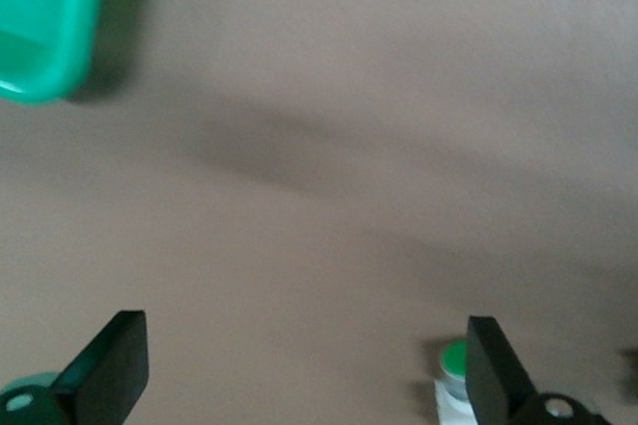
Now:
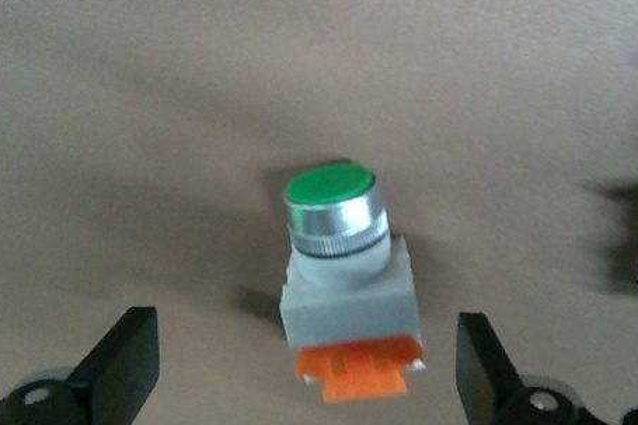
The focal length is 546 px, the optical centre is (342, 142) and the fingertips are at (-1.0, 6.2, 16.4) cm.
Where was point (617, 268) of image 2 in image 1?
[626, 390]
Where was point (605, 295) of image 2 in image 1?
[620, 404]
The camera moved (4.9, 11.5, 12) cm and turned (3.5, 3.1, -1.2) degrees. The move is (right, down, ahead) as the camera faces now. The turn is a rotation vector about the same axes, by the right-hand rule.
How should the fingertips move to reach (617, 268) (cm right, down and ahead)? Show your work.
Same point in image 1: (626, 390)
Lens distortion: small
With the camera's turn undone = (626, 390) rotated by (-3.5, -3.1, 1.2) degrees = (592, 430)
Disparity in y = 430 - 268 = 162 px
Pixels from centre = 430 - 142 = 288 px
Depth = (focal length * move down - pixels from centre * move ahead) / disparity = (546 * 11.5 - 288 * 12) / 162 = (6279 - 3456) / 162 = 2823 / 162 = 17.4 cm
Right of the camera ≈ 8.9 cm
Down from the camera ≈ 4.1 cm
Offset = (right, down, depth) - fingertips = (8.9, 4.1, 17.4) - (-1.0, 6.2, 16.4) = (9.9, -2.1, 1.0) cm
Between the fingers? no
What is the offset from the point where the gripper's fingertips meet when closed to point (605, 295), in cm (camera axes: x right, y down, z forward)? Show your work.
Same point in image 1: (620, 404)
Lens distortion: small
With the camera's turn undone = (620, 404) rotated by (-3.5, -3.1, 1.2) degrees = (586, 444)
Disparity in y = 444 - 295 = 149 px
Pixels from centre = 444 - 142 = 302 px
Depth = (focal length * move down - pixels from centre * move ahead) / disparity = (546 * 11.5 - 302 * 12) / 149 = (6279 - 3624) / 149 = 2655 / 149 = 17.8 cm
Right of the camera = (x - centre x) * depth / focal length = (605 - 342) * 17.8 / 546 = 8.6 cm
Down from the camera = (y - centre y) * depth / focal length = (295 - 142) * 17.8 / 546 = 5.0 cm
Offset = (right, down, depth) - fingertips = (8.6, 5.0, 17.8) - (-1.0, 6.2, 16.4) = (9.6, -1.2, 1.4) cm
Between the fingers? no
